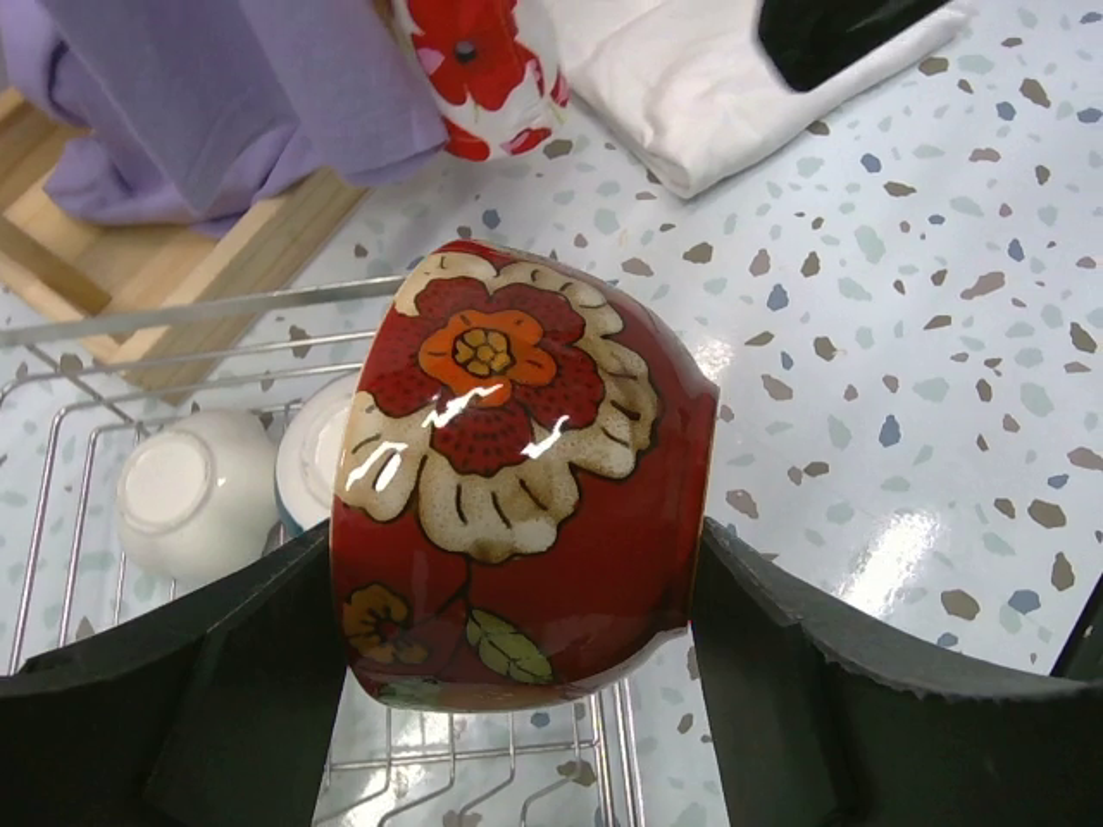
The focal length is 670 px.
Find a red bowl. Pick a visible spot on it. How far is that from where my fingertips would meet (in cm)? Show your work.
Where the fingertips would meet: at (525, 530), depth ≈ 14.8 cm
Red bowl: at (519, 500), depth ≈ 11.4 cm
Ahead = object depth − fingertip depth = 11.4 − 14.8 = -3.4 cm
Right of the fingertips ≈ 0.1 cm
Down from the fingertips ≈ -1.1 cm
Distance = √(ahead² + right² + down²) = √((-3.4)² + 0.1² + (-1.1)²) = 3.6 cm
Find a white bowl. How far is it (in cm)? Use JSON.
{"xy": [193, 495], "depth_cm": 32.9}
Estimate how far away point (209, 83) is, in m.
0.274
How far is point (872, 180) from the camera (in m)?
0.435
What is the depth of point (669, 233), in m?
0.434
